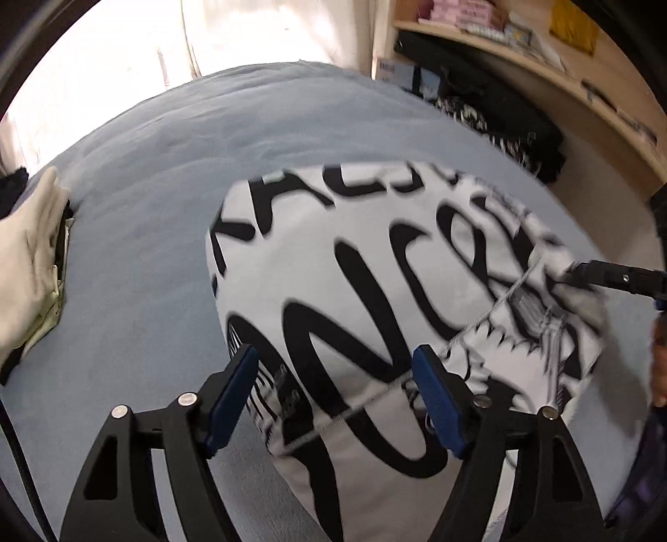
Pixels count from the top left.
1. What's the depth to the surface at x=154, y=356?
Close to 19.2 cm.
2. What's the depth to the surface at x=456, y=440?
Close to 6.2 cm.
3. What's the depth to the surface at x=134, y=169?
Close to 35.8 cm.
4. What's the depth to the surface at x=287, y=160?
Close to 37.1 cm.
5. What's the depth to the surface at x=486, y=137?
Close to 58.1 cm.
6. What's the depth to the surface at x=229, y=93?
Close to 54.9 cm.
